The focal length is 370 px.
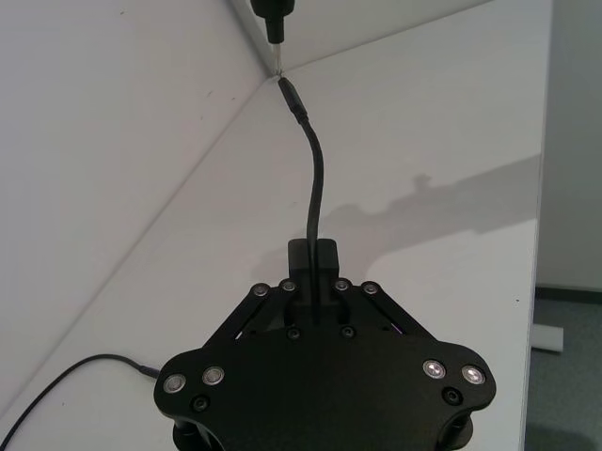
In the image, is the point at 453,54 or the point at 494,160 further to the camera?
the point at 453,54

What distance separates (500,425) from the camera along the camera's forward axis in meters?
0.205

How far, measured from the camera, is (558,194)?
70.8 centimetres

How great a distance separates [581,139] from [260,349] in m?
0.734

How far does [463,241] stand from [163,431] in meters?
0.316

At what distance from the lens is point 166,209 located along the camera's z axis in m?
0.641

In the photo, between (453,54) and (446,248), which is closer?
(446,248)

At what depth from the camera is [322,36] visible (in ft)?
2.432

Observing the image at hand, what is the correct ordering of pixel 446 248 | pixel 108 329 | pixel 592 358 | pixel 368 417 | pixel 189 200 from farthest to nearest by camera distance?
pixel 592 358 → pixel 189 200 → pixel 108 329 → pixel 446 248 → pixel 368 417

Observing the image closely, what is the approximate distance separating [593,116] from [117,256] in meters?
0.788

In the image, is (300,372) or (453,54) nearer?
(300,372)

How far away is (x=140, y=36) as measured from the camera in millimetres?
631

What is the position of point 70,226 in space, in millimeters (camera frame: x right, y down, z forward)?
(-316, 0, 504)

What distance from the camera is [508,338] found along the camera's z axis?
0.236 metres

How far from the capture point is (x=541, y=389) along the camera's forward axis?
2.522 ft

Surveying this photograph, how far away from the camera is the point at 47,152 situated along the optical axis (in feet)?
1.596

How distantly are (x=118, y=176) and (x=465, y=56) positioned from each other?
0.541 m

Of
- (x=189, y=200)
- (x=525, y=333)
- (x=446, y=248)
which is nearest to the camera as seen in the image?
(x=525, y=333)

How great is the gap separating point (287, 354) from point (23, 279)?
47.7 cm

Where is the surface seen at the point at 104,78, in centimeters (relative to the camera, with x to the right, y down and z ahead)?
(-30.2, -23.0, 56.7)

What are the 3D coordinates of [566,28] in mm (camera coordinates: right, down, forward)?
(386, -287, 530)

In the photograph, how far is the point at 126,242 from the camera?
57.8cm
